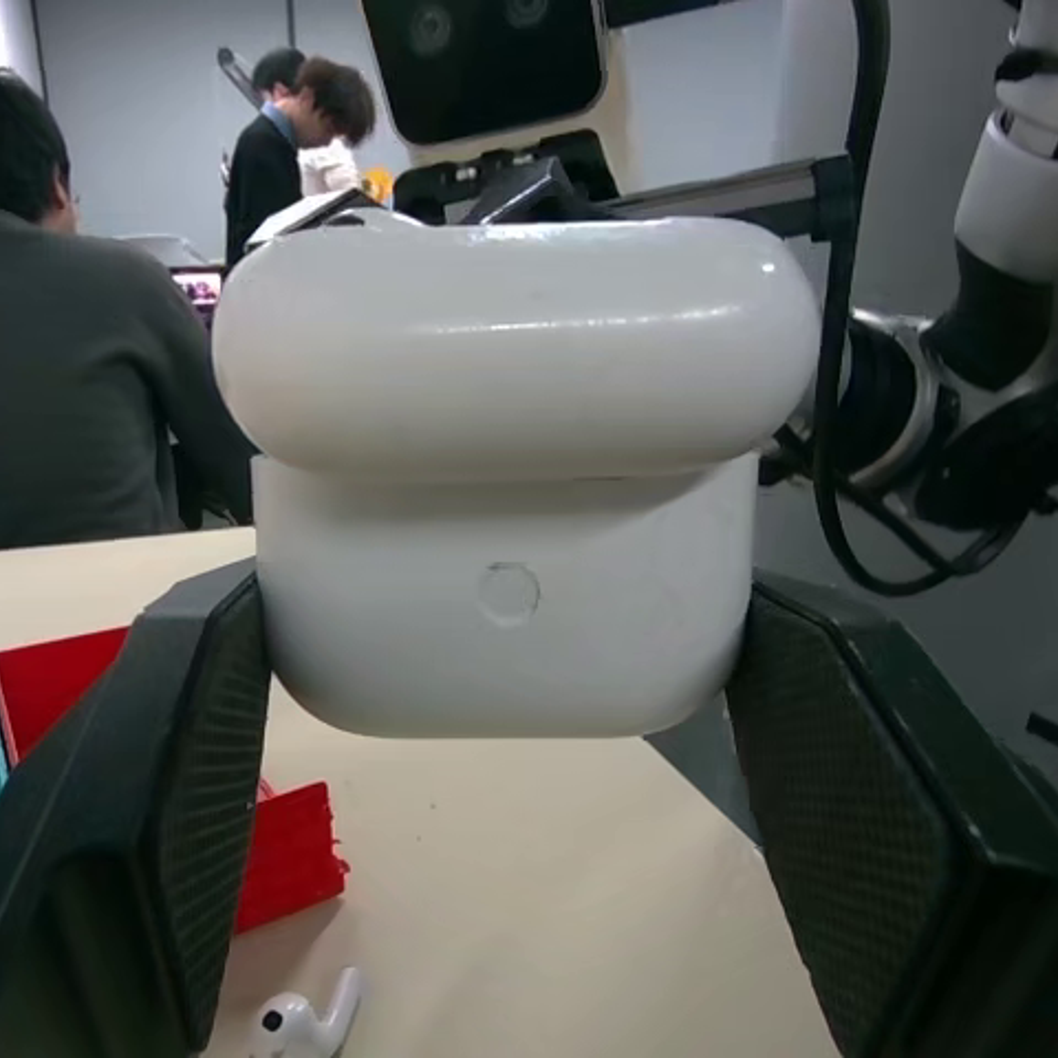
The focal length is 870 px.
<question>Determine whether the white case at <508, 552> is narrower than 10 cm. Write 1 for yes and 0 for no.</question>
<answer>1</answer>
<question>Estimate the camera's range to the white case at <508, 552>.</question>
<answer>Roughly 8.3 cm.</answer>
